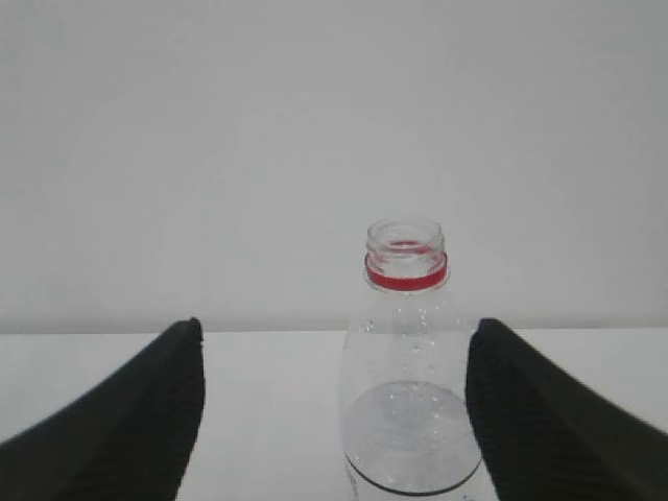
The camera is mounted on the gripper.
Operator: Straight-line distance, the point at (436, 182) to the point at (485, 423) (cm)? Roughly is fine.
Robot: Approximately 36 cm.
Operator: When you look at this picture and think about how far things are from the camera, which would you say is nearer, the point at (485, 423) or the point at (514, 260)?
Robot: It looks like the point at (485, 423) is nearer.
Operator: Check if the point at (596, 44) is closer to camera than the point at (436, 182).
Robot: Yes
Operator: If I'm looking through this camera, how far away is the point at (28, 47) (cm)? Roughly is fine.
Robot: It's 42 cm away.
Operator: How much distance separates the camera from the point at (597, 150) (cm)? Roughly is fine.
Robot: Maybe 42 cm.
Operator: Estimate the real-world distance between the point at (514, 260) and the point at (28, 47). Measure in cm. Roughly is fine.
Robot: Close to 46 cm.
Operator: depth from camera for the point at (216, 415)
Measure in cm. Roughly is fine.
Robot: The point at (216, 415) sits about 42 cm away.
